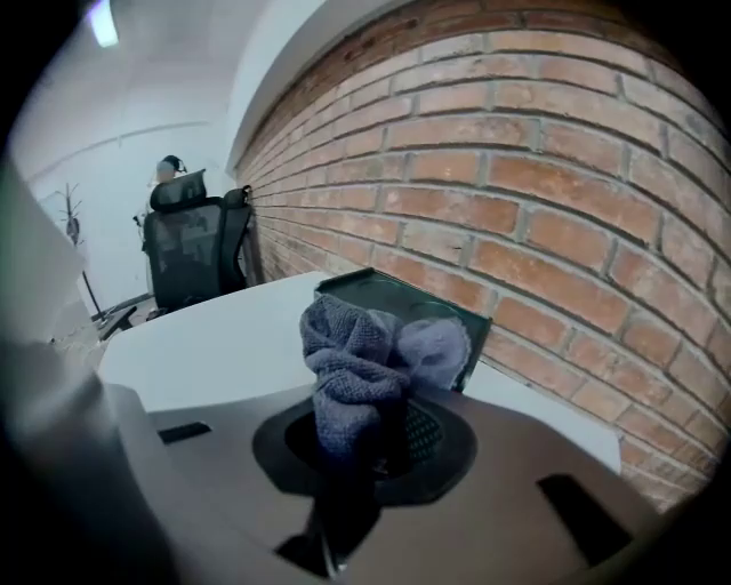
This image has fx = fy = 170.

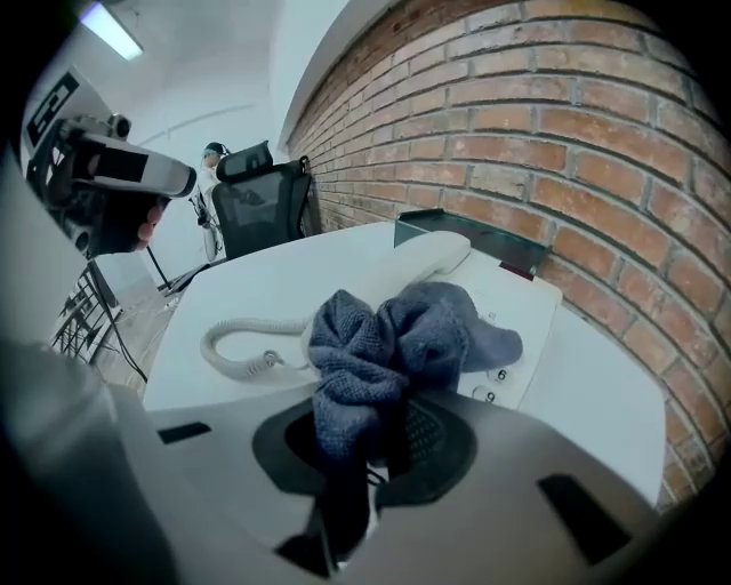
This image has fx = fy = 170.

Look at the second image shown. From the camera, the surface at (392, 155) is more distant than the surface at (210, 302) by 18.5 cm.
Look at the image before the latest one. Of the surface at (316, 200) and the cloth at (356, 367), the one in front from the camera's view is the cloth at (356, 367).
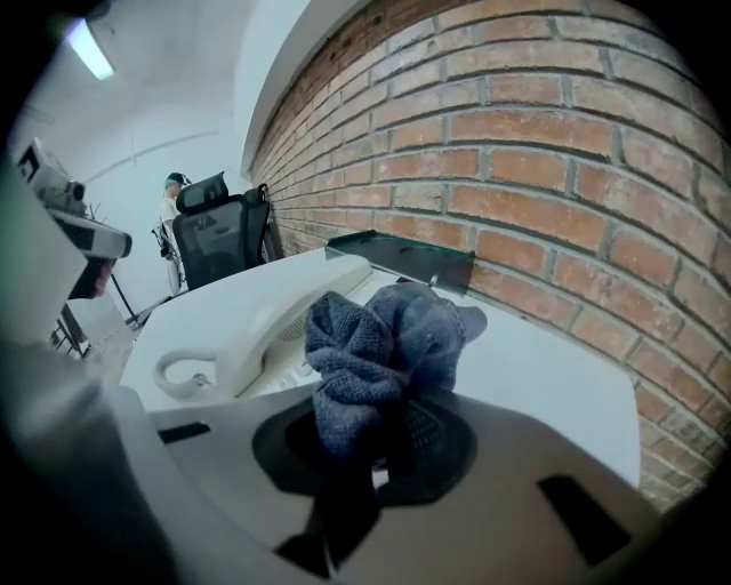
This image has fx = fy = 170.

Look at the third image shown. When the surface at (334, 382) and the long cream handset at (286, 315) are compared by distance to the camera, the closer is the surface at (334, 382).
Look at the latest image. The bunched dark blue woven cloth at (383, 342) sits 8.6 cm from the camera.
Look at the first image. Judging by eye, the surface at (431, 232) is 25.9 cm from the camera.
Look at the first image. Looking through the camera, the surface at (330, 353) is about 8.1 cm away.
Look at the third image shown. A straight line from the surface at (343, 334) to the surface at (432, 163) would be 31.5 cm long.
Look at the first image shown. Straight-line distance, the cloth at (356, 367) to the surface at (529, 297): 24.3 cm.
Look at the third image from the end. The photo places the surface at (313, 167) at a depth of 43.5 cm.
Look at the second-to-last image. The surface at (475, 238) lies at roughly 24.1 cm from the camera.
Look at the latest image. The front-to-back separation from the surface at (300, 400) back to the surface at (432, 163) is 17.5 cm.
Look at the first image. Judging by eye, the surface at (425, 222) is 26.1 cm from the camera.
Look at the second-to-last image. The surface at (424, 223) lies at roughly 30.2 cm from the camera.
